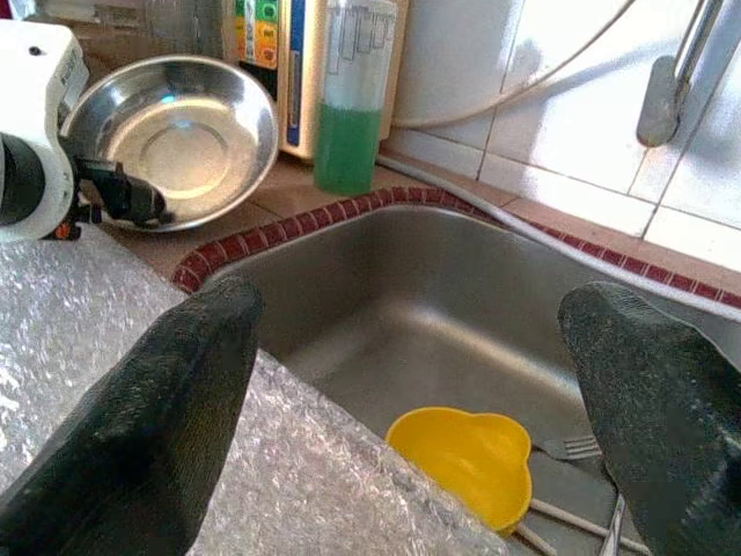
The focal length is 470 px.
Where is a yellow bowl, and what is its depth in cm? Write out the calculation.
Location: (475, 454)
Edges: (422, 408), (531, 496)
Span in the image = √((531 - 422)² + (496 - 408)²) = 140 px
Actual span ≈ 9.7 cm
Depth = focal length × actual span / span in the image = 470 × 9.7 / 140 = 32.6 cm
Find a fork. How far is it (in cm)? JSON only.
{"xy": [562, 448], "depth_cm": 40.6}
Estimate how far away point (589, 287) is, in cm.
9.4
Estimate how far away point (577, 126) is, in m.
0.477
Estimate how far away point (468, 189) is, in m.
0.526
